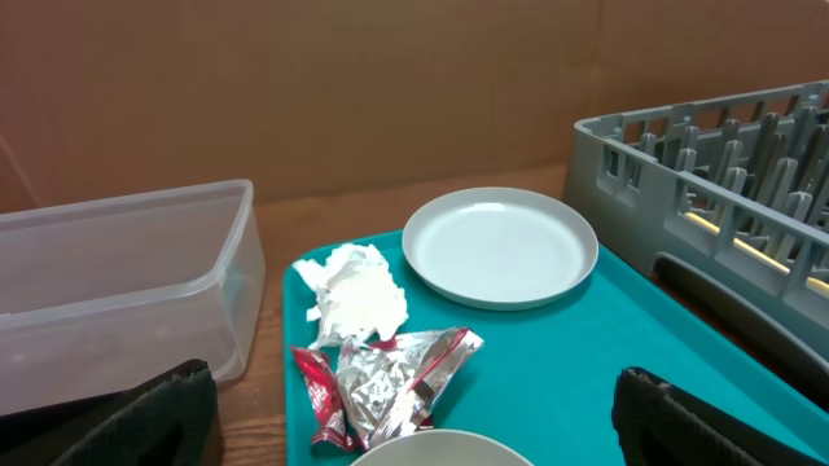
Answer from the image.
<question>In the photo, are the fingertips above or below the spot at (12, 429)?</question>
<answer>In the photo, the fingertips are above the spot at (12, 429).</answer>
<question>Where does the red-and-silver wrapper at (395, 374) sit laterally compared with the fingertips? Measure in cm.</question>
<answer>Looks like 1.3 cm to the left.</answer>
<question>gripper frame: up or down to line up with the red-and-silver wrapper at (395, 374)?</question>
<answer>Move down.</answer>
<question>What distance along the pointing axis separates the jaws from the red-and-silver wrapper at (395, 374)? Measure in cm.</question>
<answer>Around 13.5 cm forward.</answer>
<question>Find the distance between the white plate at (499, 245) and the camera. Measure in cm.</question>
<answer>44.8 cm from the camera.</answer>
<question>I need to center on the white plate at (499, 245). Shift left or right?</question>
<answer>Should be right.</answer>
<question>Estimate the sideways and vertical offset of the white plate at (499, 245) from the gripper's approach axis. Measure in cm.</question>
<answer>It's 8.8 cm to the right and 13.5 cm down.</answer>
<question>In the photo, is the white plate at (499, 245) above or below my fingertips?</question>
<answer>The white plate at (499, 245) appears above the fingertips in the photo.</answer>
